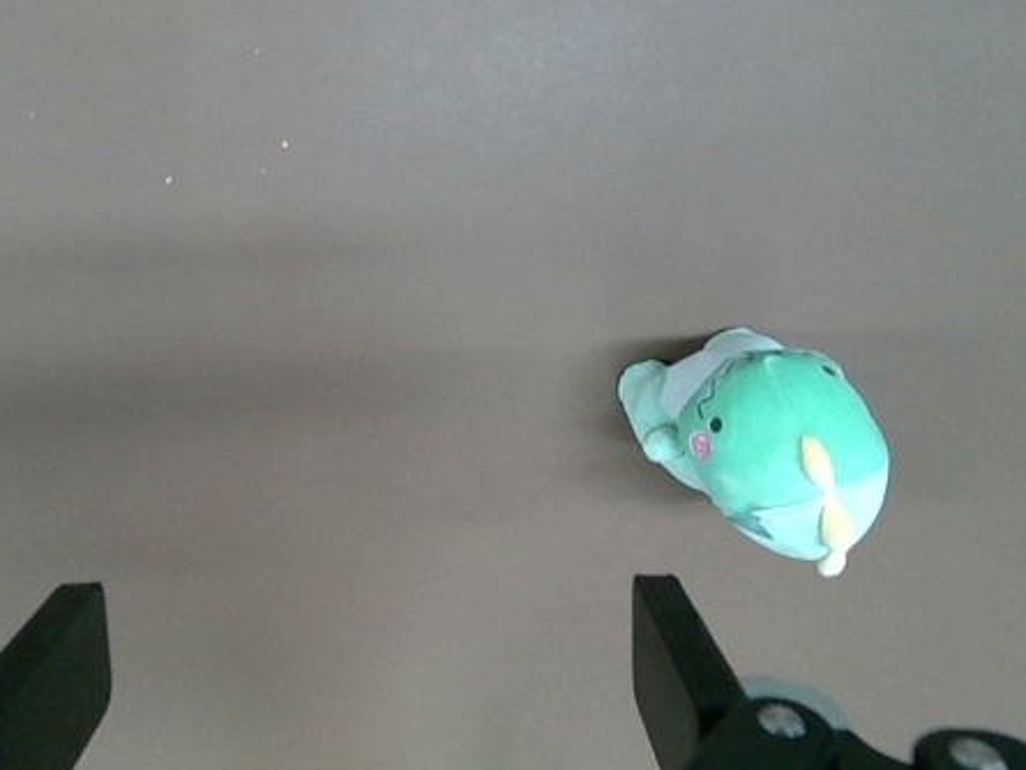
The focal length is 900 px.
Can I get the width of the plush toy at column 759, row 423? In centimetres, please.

Approx. 9.9 cm.

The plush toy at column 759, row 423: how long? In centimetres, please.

Approx. 14.9 cm.

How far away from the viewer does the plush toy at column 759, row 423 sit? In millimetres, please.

Approx. 462 mm.

